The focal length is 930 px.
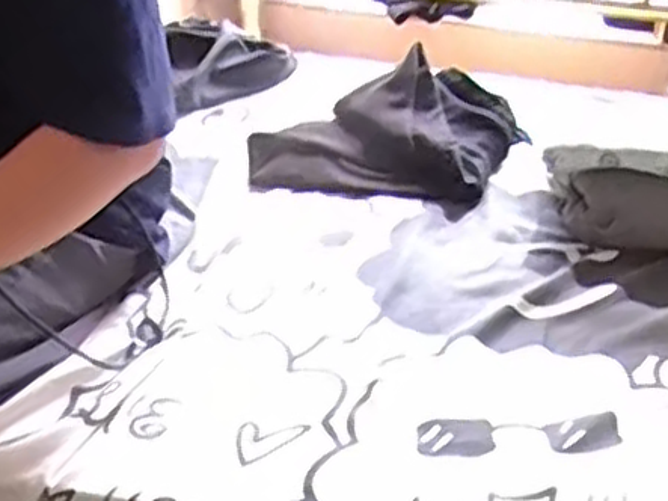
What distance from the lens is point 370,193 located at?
3.738 feet

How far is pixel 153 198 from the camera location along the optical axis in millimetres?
937

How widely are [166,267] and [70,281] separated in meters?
0.12

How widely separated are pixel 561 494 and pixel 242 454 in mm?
257

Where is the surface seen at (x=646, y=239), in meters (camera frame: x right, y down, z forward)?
(0.348, -0.013, 1.027)

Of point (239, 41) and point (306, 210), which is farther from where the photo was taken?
point (239, 41)

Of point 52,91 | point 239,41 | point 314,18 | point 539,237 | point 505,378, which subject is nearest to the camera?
point 52,91

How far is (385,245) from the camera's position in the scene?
3.441 ft

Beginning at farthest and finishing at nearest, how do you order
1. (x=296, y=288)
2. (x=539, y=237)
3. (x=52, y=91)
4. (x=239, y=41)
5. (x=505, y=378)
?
(x=239, y=41) → (x=539, y=237) → (x=296, y=288) → (x=505, y=378) → (x=52, y=91)

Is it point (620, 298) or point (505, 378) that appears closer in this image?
point (505, 378)

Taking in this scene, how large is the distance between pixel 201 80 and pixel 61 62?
0.65 metres

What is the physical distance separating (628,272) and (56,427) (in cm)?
60.7

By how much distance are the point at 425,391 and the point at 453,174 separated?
37.7 cm

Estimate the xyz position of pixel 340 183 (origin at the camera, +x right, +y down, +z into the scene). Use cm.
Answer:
(0.8, -8.3, 115.9)

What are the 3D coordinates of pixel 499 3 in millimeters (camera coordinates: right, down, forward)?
(392, -583, 2195)

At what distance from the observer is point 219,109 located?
133.4cm

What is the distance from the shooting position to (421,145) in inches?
45.70

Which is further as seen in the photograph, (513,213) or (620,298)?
(513,213)

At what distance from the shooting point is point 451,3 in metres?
2.21

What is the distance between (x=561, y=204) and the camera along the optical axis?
1.12 meters

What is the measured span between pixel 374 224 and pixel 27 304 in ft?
1.35

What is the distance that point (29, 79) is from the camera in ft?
2.41

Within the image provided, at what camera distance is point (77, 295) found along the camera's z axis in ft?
2.89
